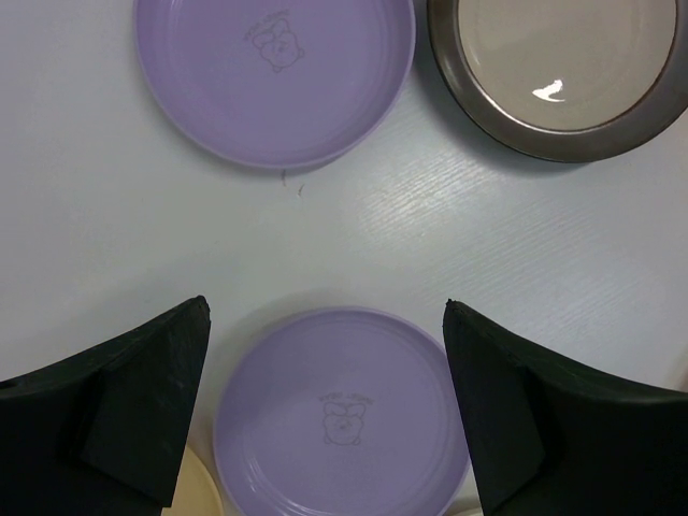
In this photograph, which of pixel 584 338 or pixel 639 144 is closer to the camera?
pixel 639 144

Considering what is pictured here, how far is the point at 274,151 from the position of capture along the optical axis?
321mm

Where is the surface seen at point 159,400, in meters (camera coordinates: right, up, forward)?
(-0.048, -0.036, 0.107)

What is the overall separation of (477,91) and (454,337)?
0.240m

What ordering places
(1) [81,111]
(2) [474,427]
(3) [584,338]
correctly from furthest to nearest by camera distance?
(3) [584,338]
(1) [81,111]
(2) [474,427]

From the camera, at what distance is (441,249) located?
338mm

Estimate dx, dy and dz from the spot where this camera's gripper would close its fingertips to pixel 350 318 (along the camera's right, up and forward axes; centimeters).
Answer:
(0.9, -2.8, 17.8)

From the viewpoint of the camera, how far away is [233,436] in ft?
1.070

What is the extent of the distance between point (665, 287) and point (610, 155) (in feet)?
0.419

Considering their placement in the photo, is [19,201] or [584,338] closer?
[19,201]

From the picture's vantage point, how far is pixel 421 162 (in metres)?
0.333

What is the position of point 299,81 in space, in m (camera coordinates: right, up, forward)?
(-0.037, 0.136, 0.321)

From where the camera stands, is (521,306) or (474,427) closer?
(474,427)

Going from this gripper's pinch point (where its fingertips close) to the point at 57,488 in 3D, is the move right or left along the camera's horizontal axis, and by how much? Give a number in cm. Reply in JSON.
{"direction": "left", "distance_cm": 4.3}

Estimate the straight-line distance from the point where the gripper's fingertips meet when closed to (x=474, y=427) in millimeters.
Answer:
61

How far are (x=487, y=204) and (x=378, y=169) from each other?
3.62 inches

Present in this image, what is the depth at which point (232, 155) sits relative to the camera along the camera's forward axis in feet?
1.034

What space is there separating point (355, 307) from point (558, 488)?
0.248 metres

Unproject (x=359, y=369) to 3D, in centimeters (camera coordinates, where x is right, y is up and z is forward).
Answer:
(0.9, -8.8, 33.4)

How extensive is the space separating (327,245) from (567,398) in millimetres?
272

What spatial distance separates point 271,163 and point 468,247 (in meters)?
0.168

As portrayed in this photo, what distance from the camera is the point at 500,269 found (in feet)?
1.119

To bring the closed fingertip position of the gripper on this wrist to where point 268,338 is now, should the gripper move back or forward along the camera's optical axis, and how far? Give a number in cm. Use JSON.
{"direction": "forward", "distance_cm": 16.8}

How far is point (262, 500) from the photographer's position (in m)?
0.331

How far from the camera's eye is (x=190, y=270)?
0.327 meters

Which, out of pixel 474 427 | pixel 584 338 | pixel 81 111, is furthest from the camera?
pixel 584 338

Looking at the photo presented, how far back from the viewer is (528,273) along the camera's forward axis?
34.3 cm
